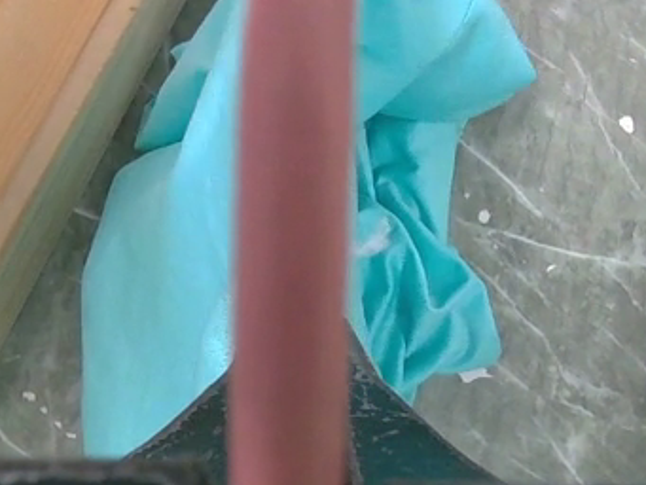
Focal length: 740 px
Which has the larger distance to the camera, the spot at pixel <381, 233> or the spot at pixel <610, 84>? The spot at pixel <610, 84>
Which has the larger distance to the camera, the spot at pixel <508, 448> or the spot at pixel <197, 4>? The spot at pixel <197, 4>
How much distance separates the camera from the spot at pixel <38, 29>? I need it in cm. 44 cm
